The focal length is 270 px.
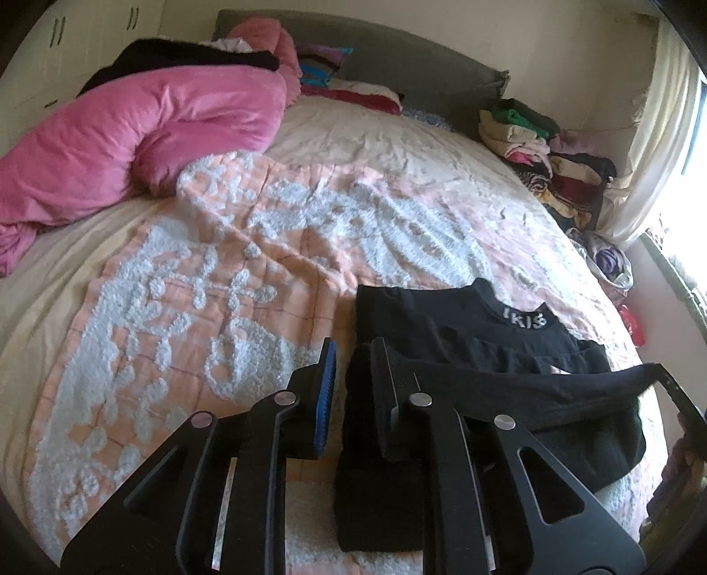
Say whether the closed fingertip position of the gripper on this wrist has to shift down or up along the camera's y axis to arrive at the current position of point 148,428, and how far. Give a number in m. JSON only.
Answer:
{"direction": "down", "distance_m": 0.067}

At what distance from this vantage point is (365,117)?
1.034 m

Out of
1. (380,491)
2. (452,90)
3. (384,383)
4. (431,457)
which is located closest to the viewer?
(431,457)

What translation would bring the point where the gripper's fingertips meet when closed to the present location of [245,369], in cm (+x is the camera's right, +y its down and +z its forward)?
(-7.8, 3.0, 5.2)

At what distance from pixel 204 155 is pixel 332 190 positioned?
210 mm

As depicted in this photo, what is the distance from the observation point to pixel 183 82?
0.287m

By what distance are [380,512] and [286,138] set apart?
71.7 cm

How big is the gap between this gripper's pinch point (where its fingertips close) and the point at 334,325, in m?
0.098

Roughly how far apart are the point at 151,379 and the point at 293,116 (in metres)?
0.898

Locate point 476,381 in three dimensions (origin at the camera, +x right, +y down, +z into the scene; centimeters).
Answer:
(8.9, 7.2, 17.4)

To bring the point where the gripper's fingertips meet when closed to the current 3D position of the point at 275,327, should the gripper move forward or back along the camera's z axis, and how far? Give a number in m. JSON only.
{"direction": "forward", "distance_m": 0.082}

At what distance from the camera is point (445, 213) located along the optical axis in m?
0.475

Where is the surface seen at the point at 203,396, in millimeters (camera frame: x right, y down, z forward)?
(-105, 80, 159)

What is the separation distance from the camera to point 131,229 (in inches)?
9.69

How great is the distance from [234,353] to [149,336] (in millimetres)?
78

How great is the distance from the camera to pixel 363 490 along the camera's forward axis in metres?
0.131

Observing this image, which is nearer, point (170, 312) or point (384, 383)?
point (384, 383)

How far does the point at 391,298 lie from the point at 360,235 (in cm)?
12.7

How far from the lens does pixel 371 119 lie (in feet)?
3.398

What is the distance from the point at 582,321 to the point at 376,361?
48.4 cm

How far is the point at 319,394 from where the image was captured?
0.252 feet

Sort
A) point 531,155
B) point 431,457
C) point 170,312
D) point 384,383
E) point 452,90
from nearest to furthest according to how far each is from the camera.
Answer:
point 431,457 → point 384,383 → point 170,312 → point 531,155 → point 452,90

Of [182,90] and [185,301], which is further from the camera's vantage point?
[182,90]

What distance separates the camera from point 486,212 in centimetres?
58.9

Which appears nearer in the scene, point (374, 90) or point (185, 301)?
point (185, 301)

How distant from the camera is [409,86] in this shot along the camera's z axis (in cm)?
142.9

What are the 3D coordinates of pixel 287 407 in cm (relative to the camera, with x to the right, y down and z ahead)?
(-1.9, 3.6, 7.0)
